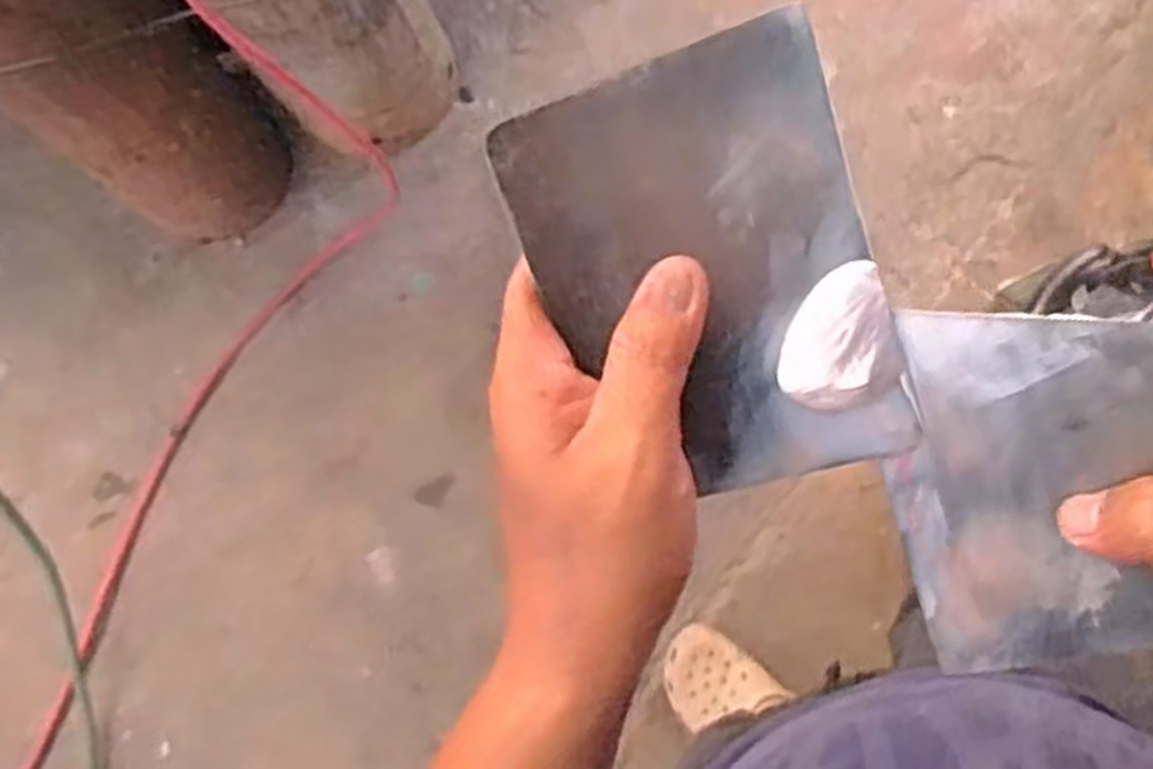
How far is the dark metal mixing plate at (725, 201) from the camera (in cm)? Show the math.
Edge pixels: (641, 64), (778, 480)
Real size ≈ 13.1 cm
Size in the image = √((778 - 641)² + (480 - 64)²) = 438 px
Focal length ≈ 1040 px
Distance = focal length × real size / size in the image = 1040 × 13.1 / 438 = 31.1 cm
